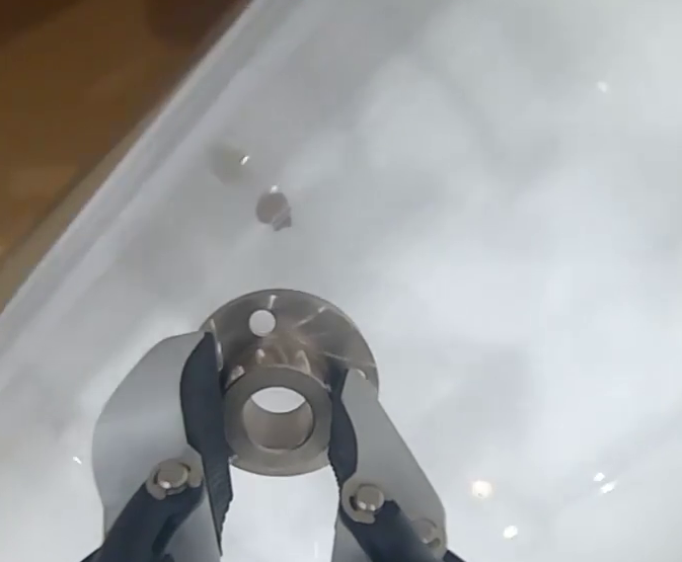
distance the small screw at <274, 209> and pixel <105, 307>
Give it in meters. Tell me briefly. Just about 0.075 meters.
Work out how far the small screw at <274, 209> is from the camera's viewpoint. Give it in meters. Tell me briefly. Approximately 0.185 meters.
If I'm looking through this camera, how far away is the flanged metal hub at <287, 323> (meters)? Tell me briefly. Maybe 0.134 meters.
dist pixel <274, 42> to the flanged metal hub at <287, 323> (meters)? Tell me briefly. Looks like 0.100 meters.
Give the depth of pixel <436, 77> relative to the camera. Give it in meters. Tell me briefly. I'd estimate 0.187 meters.
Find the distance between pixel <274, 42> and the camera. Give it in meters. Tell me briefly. About 0.177 meters from the camera.
